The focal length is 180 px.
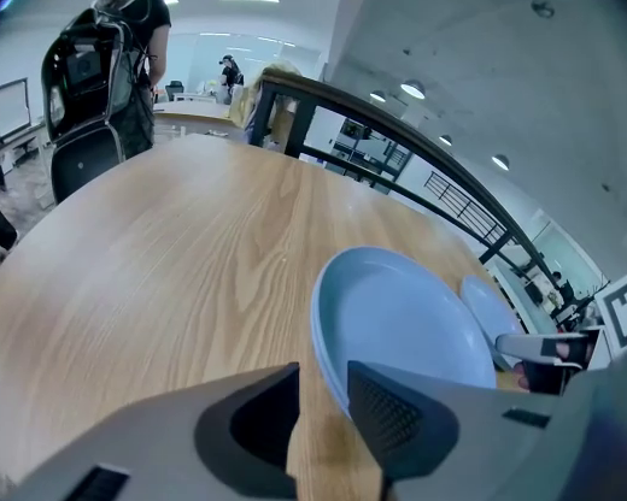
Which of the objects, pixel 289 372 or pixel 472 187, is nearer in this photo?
pixel 289 372

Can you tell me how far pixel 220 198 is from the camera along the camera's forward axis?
27.9cm

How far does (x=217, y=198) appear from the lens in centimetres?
27.5

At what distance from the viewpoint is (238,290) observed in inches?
6.66

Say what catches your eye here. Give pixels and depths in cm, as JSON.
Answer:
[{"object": "larger plate", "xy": [406, 325], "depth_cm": 17.0}]

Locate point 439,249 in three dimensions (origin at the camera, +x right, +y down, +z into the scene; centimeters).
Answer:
(36.3, -1.0, 46.0)

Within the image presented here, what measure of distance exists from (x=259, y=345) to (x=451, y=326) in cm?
22.0

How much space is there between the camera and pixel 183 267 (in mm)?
166

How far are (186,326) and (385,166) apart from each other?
7647 millimetres

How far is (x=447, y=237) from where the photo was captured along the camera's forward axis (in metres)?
0.59

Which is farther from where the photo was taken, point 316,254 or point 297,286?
point 316,254

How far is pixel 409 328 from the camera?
167mm

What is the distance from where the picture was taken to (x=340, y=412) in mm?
111

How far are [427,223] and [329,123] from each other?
6300 millimetres

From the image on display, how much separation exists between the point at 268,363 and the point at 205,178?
33.7 centimetres

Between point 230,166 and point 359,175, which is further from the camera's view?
point 359,175

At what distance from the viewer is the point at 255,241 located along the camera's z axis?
23.0 cm

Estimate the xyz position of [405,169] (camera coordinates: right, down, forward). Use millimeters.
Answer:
(3422, -3162, 6201)
